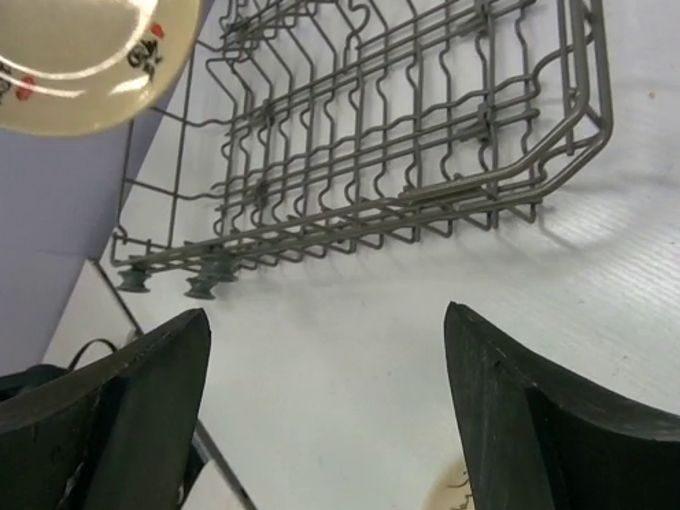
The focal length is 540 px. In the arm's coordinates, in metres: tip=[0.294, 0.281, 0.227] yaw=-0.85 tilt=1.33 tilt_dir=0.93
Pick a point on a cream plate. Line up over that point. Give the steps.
Cream plate: pixel (85, 34)
Spot straight below the gripper: (582, 385)
Error right in the image ≈ -0.117 m
Error up in the image ≈ 0.147 m
Image right, in the arm's axes = (cos(yaw), sin(yaw)) = (cos(-0.85), sin(-0.85)) = (0.660, -0.751)
Image up, in the arm's axes = (-sin(yaw), cos(yaw)) = (0.751, 0.660)
Move = error right × image right + error up × image up = -0.117 × (0.660, -0.751) + 0.147 × (0.751, 0.660) = (0.033, 0.185) m
Goal = tip + move = (0.294, 0.281) + (0.033, 0.185) = (0.327, 0.466) m
Length of the move = √(0.033² + 0.185²) = 0.188 m
Lined up before moving (within 0.02 m)? 0.188 ≥ 0.02, so no
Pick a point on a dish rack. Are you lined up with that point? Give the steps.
Dish rack: pixel (405, 66)
Spot straight below the gripper: (582, 385)
Error right in the image ≈ -0.087 m
Error up in the image ≈ 0.249 m
Image right, in the arm's axes = (cos(yaw), sin(yaw)) = (cos(-0.85), sin(-0.85)) = (0.660, -0.751)
Image up, in the arm's axes = (-sin(yaw), cos(yaw)) = (0.751, 0.660)
Move = error right × image right + error up × image up = -0.087 × (0.660, -0.751) + 0.249 × (0.751, 0.660) = (0.130, 0.230) m
Goal = tip + move = (0.294, 0.281) + (0.130, 0.230) = (0.424, 0.511) m
Length of the move = √(0.130² + 0.230²) = 0.264 m
Lined up (within 0.02 m)? 0.264 ≥ 0.02, so no
